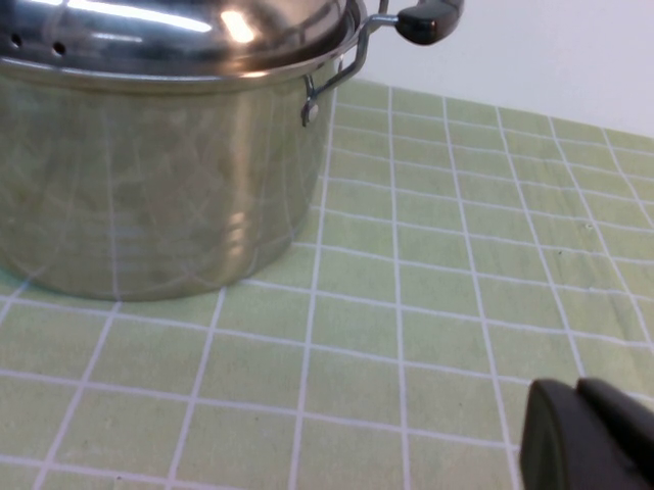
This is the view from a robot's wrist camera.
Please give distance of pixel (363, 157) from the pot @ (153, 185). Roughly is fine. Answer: 23cm.
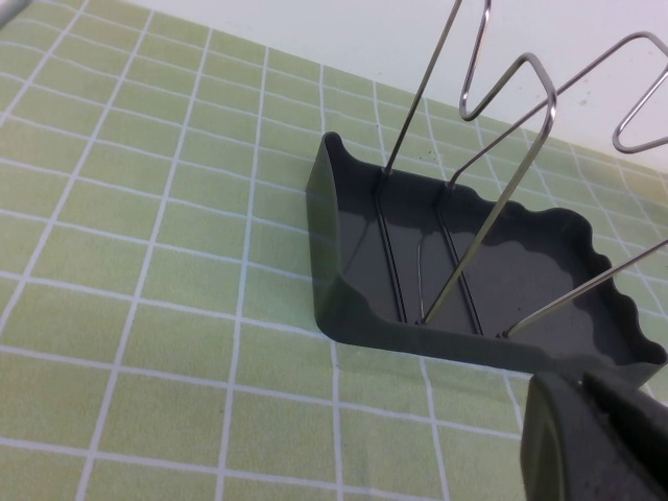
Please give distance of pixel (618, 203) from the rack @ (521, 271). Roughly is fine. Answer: 18cm.
